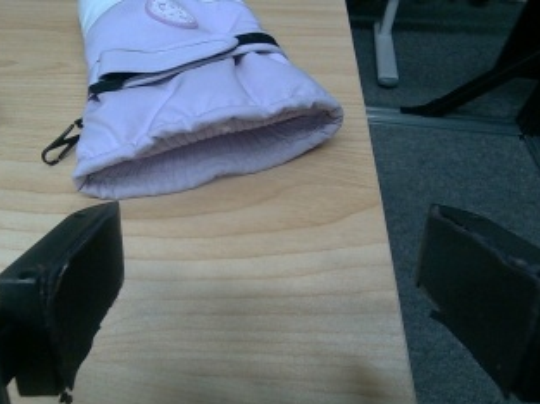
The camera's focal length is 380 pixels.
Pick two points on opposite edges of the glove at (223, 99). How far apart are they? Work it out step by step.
Real span: about 11.4 cm
Opposite edges: (88, 99), (333, 99)
Span in pixels = 333 - 88 = 245 px
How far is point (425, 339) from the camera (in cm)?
73.4
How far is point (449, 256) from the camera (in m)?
0.080
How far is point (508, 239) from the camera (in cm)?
7.3
